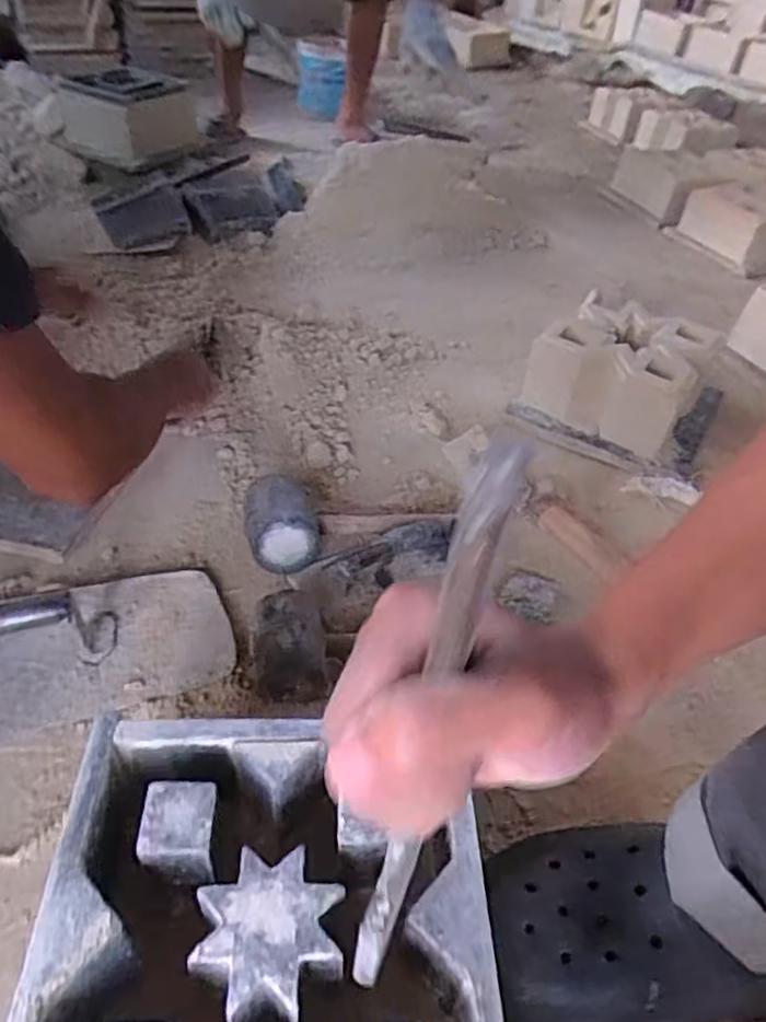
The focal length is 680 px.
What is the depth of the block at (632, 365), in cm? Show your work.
Edge pixels: (538, 336), (695, 402)
Real size ≈ 23.8 cm
Apparent size = √((695 - 538)² + (402 - 336)²) = 170 px
Distance from the camera = focal length × real size / apparent size = 680 × 23.8 / 170 = 95.2 cm
